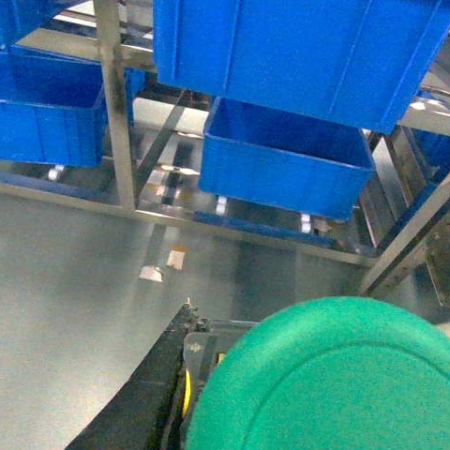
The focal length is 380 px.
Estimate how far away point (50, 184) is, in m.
0.941
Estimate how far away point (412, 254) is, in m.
0.958
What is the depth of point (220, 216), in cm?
95.3
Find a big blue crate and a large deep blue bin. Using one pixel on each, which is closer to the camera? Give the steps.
Big blue crate: at (265, 157), depth ~ 90.8 cm
Large deep blue bin: at (340, 61), depth ~ 43.5 cm
Comparison: 43.5 < 90.8
Closer to the camera: large deep blue bin
